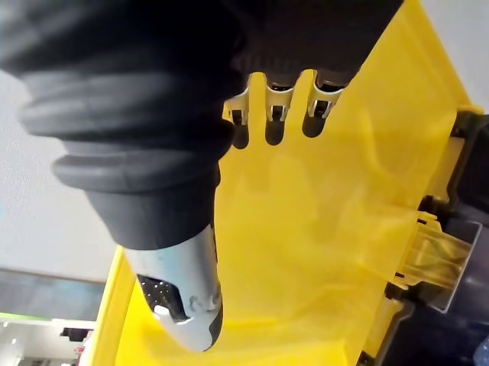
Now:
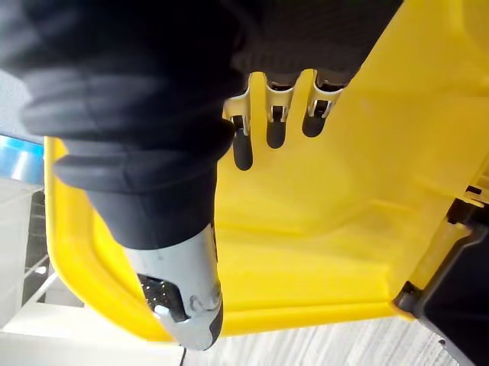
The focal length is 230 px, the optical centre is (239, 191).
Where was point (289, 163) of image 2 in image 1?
[279, 258]
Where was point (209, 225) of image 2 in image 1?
on the gripper
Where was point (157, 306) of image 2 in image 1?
on the gripper
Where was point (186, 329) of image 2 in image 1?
on the gripper
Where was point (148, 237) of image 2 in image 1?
on the gripper
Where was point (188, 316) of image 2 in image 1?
on the gripper
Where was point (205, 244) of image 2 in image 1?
on the gripper
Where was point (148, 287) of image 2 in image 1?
on the gripper
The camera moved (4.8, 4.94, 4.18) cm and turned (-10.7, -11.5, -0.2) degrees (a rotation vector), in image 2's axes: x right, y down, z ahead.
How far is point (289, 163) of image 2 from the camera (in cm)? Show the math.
Same point in image 1: (279, 258)
Lens distortion: small
Corrected for the turn = (279, 258) rotated by (10.7, 11.5, 0.2) degrees = (326, 216)
Shift in y = 216 - 163 = 53 px
Pixels from centre = 216 - 191 = 25 px
Depth = (focal length · move down - pixels from centre · move ahead) / shift = (230 · 4.94 - 25 · 4.18) / 53 = (1136.2 - 104.5) / 53 = 1031.7 / 53 = 19.5 cm
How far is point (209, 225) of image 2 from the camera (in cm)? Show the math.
Same point in image 1: it moves with the camera, so can't triangulate
Estimated depth ≈ 6.2 cm
